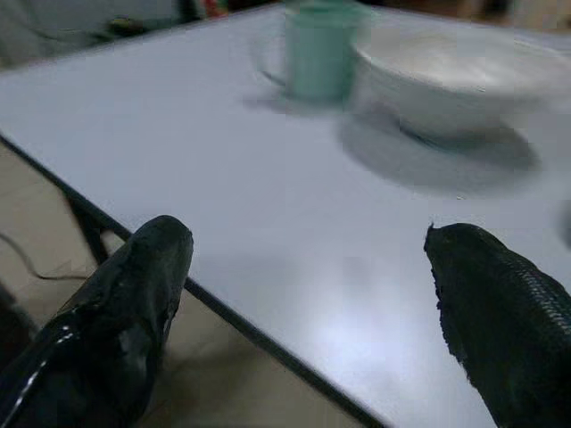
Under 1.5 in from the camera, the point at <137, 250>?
no
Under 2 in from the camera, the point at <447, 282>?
no
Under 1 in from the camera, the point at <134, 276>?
no
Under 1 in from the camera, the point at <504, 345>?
no
